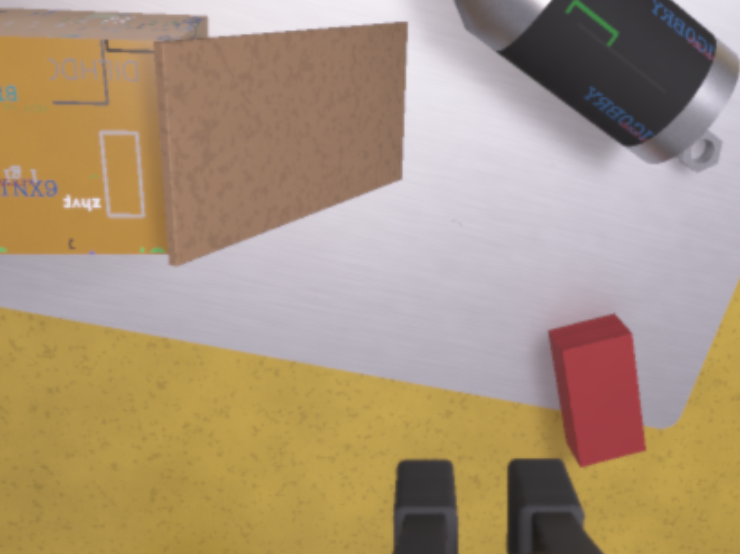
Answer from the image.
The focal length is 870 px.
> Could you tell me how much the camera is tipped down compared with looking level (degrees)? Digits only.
69
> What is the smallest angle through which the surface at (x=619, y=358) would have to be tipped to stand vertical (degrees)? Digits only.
90
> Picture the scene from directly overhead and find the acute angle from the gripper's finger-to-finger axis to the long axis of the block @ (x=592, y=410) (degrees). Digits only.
79
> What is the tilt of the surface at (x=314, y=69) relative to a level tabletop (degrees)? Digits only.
54
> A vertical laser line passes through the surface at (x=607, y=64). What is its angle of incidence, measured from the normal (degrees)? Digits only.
18
